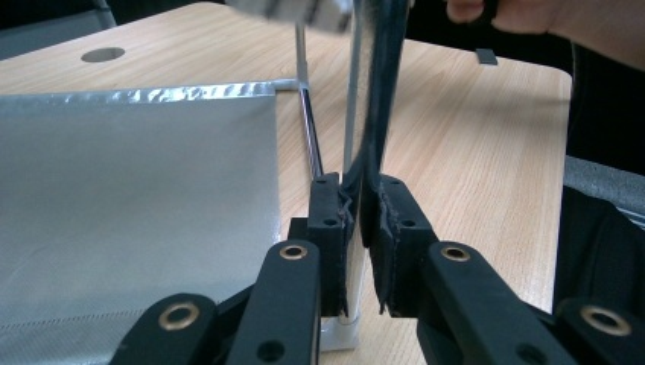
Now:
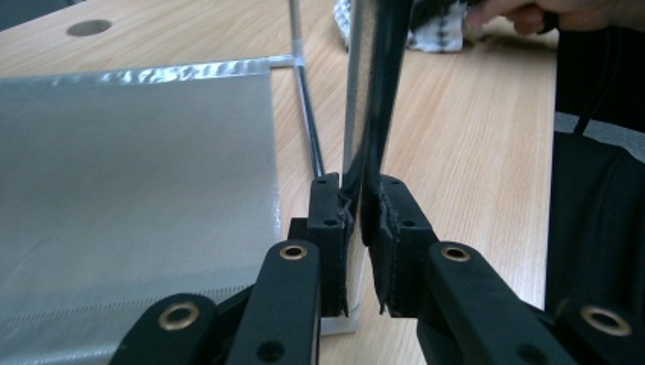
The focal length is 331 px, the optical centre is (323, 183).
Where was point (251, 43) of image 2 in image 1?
[259, 67]
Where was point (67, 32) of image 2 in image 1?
[82, 58]
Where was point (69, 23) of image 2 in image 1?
[85, 50]
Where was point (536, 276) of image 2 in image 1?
hidden
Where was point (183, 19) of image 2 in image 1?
[194, 45]
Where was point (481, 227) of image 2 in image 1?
hidden
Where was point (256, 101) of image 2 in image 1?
[260, 121]
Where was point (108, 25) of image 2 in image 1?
[122, 52]
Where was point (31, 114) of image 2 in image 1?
[38, 131]
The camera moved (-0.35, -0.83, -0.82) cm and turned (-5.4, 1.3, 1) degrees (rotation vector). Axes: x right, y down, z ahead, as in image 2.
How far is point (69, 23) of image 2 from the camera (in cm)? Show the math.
Same point in image 1: (85, 50)
Lens distortion: small
Corrected for the turn = (85, 50) rotated by (5.4, -1.3, -1) degrees = (60, 14)
Parallax in x = 60 − 69 = -9 px, too small to triangulate
Estimated depth ≈ 41.4 cm
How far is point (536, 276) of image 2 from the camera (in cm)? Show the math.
Same point in image 1: hidden, so can't triangulate
Estimated depth ≈ 18.0 cm
